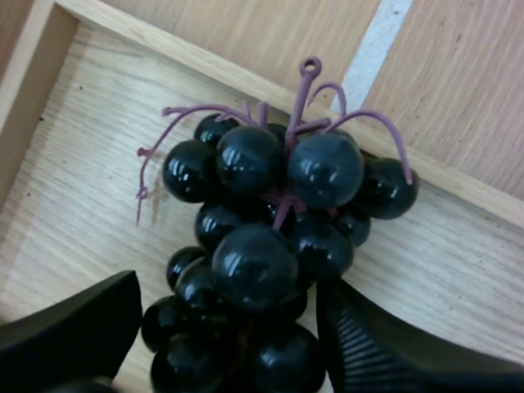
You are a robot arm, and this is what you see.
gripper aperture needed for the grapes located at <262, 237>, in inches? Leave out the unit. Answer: 0.8
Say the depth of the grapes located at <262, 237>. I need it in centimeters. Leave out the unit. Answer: 7.7
